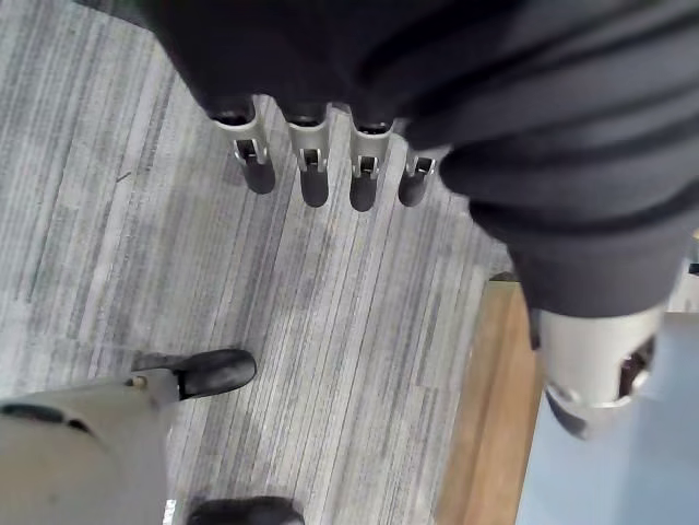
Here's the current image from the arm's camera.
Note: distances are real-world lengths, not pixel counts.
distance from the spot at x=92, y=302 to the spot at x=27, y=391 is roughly 15.8 cm
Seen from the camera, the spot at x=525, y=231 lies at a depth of 6.9 cm.
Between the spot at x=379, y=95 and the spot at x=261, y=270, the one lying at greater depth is the spot at x=261, y=270.
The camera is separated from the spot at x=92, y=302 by 52.9 cm.
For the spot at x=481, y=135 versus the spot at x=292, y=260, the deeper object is the spot at x=292, y=260.
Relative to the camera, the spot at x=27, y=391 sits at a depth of 50.8 cm.
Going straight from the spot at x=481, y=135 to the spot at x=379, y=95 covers 2.3 cm.
